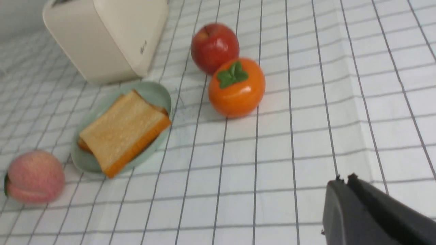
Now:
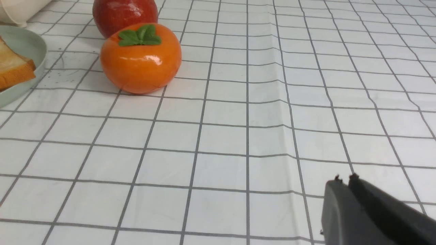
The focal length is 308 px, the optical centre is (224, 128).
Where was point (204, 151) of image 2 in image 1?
[298, 157]
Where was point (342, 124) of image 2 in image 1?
[414, 107]
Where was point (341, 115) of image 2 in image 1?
[413, 98]
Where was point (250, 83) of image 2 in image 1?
[325, 83]
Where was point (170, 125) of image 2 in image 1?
[269, 140]
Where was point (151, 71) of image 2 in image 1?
[246, 101]
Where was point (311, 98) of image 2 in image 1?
[384, 86]
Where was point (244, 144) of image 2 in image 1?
[329, 145]
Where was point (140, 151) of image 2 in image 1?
[253, 165]
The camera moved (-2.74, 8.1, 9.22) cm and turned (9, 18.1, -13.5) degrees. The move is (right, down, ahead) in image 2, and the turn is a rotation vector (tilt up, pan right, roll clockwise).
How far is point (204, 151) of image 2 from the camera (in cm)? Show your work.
In image 1: (298, 157)
Lens distortion: small
Without the rotation = (298, 157) rotated by (-9, -18.1, 13.5) degrees = (186, 211)
Shift in y = 211 - 151 = 60 px
Pixels from centre = 211 - 128 = 83 px
Depth = (focal length * move down - pixels from centre * move ahead) / shift = (308 * 8.1 - 83 * 9.22) / 60 = (2494.8 - 765.26) / 60 = 1729.54 / 60 = 28.8 cm
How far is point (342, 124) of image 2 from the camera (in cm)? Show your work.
In image 1: (414, 107)
Lens distortion: small
Without the rotation = (414, 107) rotated by (-9, -18.1, 13.5) degrees = (295, 184)
Shift in y = 184 - 124 = 60 px
Pixels from centre = 184 - 128 = 56 px
Depth = (focal length * move down - pixels from centre * move ahead) / shift = (308 * 8.1 - 56 * 9.22) / 60 = (2494.8 - 516.32) / 60 = 1978.48 / 60 = 33.0 cm
